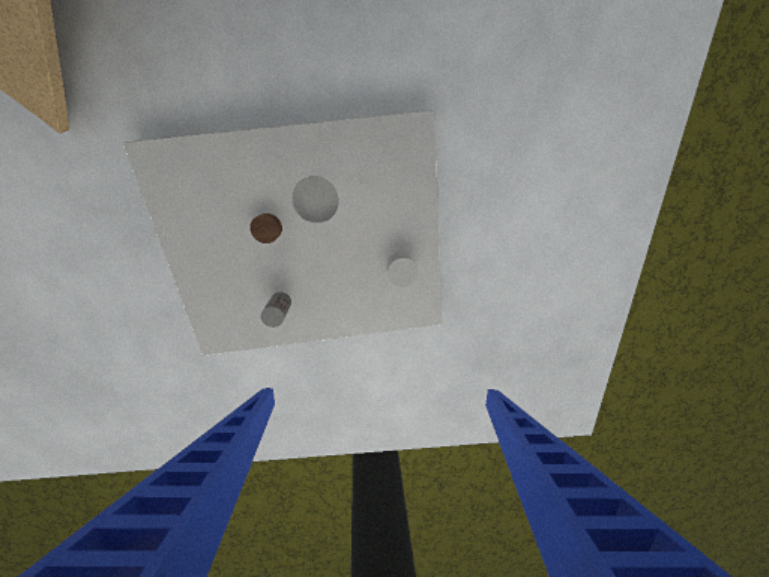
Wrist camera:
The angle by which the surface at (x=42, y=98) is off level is 36°.
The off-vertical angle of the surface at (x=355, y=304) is 90°.
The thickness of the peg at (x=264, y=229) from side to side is 2 cm.
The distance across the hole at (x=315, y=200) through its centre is 3 cm.
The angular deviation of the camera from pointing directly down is 22°.
